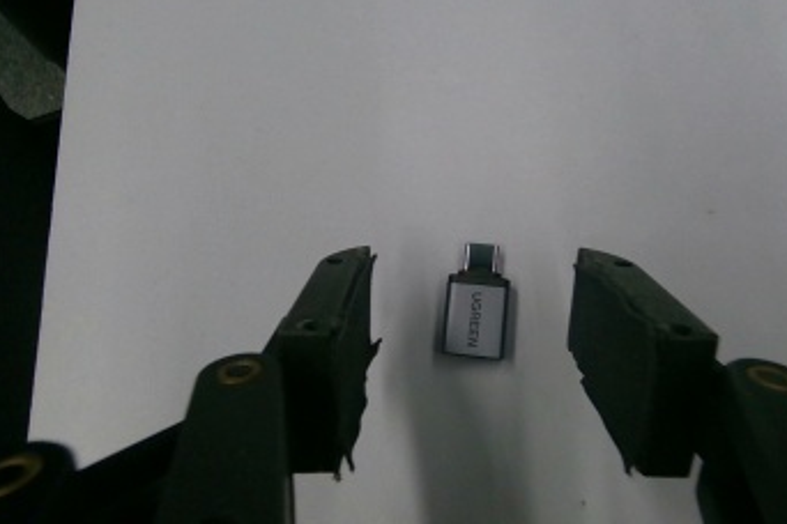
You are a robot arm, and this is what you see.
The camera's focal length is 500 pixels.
The small grey USB-C adapter — how wide is it in reality? Reply in plain English. Answer: About 1.4 cm, judging by the image.
How long is the small grey USB-C adapter from one end to the other? Reply in plain English. Answer: It's 2.6 cm long.
